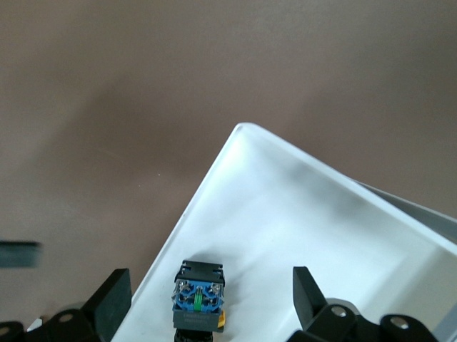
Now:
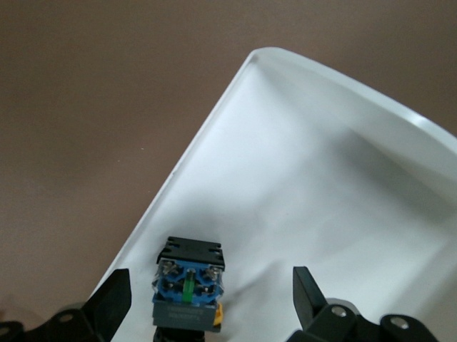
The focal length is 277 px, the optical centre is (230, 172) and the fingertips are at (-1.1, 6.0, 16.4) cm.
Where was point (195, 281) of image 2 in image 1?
[203, 295]
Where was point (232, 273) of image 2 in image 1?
[230, 287]
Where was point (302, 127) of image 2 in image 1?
[279, 177]
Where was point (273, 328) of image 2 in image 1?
[264, 329]
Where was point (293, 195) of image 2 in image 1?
[276, 227]
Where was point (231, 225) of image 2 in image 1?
[229, 251]
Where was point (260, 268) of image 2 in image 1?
[252, 284]
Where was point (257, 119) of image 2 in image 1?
[244, 174]
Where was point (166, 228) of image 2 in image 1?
[181, 254]
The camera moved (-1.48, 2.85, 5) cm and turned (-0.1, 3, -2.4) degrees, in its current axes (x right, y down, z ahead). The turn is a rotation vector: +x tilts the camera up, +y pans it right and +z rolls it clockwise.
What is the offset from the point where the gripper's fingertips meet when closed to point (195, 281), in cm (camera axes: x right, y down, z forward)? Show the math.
In image 1: (203, 295)
Lens distortion: small
With the camera's turn undone = (203, 295) rotated by (0.1, -3, 2.4) degrees = (183, 294)
Disparity in y = 294 - 281 = 13 px
Pixels from centre = 294 - 172 = 122 px
Depth = (focal length * move down - pixels from centre * move ahead) / disparity = (277 * 2.85 - 122 * 5) / 13 = (789.45 - 610) / 13 = 179.45 / 13 = 13.8 cm
Right of the camera = (x - centre x) * depth / focal length = (195 - 230) * 13.8 / 277 = -1.7 cm
Down from the camera = (y - centre y) * depth / focal length = (281 - 172) * 13.8 / 277 = 5.4 cm
Offset = (right, down, depth) - fingertips = (-1.7, 5.4, 13.8) - (-1.1, 6.0, 16.4) = (-0.6, -0.6, -2.6) cm
Would the fingertips close on that exact spot? yes
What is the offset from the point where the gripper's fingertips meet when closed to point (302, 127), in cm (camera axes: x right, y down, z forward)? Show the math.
In image 1: (279, 177)
Lens distortion: small
With the camera's turn undone = (279, 177) rotated by (0.1, -3, 2.4) degrees = (264, 178)
Disparity in y = 178 - 127 = 51 px
Pixels from centre = 178 - 172 = 6 px
Depth = (focal length * move down - pixels from centre * move ahead) / disparity = (277 * 2.85 - 6 * 5) / 51 = (789.45 - 30) / 51 = 759.45 / 51 = 14.9 cm
Right of the camera = (x - centre x) * depth / focal length = (302 - 230) * 14.9 / 277 = 3.9 cm
Down from the camera = (y - centre y) * depth / focal length = (127 - 172) * 14.9 / 277 = -2.4 cm
Offset = (right, down, depth) - fingertips = (3.9, -2.4, 14.9) - (-1.1, 6.0, 16.4) = (5.0, -8.4, -1.5) cm
Would the fingertips close on that exact spot? no
